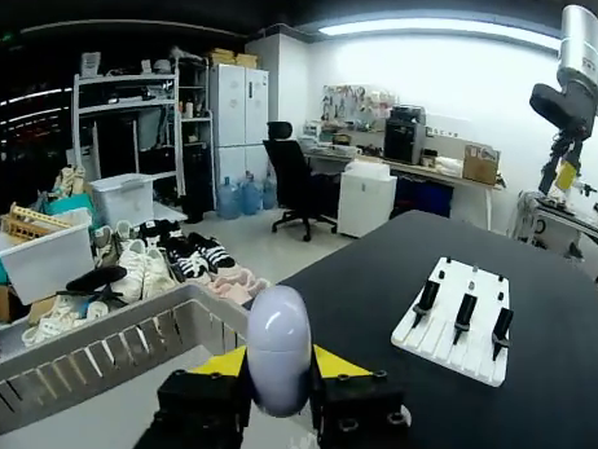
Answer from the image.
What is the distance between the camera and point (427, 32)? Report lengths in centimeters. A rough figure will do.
251 centimeters
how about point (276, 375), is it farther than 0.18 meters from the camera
nope
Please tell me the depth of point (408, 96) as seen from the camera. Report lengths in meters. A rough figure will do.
2.94 meters
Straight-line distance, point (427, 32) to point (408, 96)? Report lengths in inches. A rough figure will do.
38 inches
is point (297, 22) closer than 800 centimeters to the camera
yep
